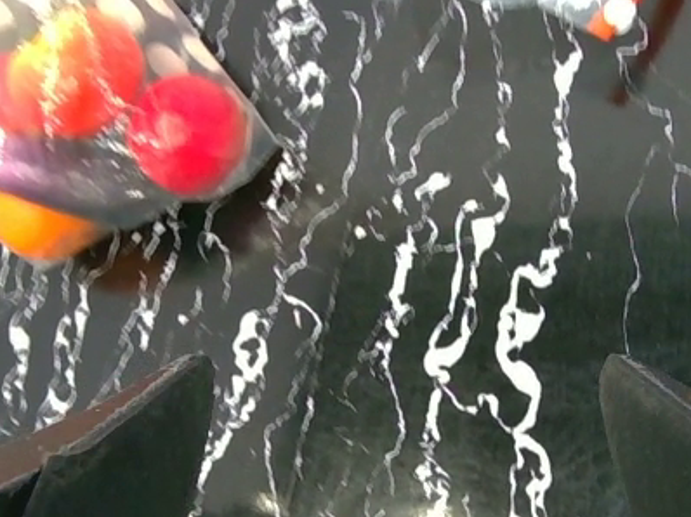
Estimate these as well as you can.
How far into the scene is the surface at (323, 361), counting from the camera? About 397 mm
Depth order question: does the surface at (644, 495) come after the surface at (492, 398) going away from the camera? No
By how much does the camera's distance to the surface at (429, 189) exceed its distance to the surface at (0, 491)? About 328 mm
